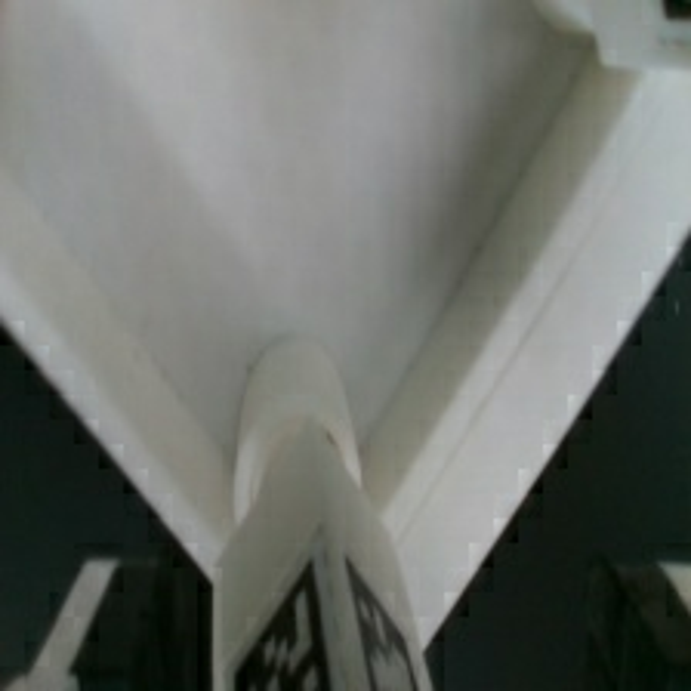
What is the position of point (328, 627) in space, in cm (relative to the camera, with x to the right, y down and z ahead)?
(-0.4, 2.7, 8.1)

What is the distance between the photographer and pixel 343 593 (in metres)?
0.085

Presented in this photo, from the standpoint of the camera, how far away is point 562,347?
129 millimetres

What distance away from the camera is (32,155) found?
5.02 inches

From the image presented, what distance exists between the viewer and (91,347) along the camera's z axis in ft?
0.393

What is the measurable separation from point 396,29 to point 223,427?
0.082 m

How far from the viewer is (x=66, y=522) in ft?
0.483

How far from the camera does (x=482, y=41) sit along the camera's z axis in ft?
0.453

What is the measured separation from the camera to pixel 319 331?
0.480 ft

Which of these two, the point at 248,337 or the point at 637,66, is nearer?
the point at 637,66

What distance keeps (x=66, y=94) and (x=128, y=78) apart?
0.016 metres

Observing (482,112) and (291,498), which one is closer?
(291,498)

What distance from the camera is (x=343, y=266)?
0.144 m

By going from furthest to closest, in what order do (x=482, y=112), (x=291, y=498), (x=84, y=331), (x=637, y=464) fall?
(x=637, y=464)
(x=482, y=112)
(x=84, y=331)
(x=291, y=498)

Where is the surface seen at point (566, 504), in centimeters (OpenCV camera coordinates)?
(7.5, 3.2, 17.0)

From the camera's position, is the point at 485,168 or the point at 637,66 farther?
the point at 485,168

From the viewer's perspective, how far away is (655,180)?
12.4cm

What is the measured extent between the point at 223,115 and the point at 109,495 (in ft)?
0.240

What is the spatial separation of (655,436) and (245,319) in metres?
0.141

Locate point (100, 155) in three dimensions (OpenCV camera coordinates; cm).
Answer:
(-6.6, -2.7, 13.0)

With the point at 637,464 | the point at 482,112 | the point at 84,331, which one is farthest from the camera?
the point at 637,464

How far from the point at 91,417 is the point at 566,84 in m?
0.138

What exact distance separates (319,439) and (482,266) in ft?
0.210
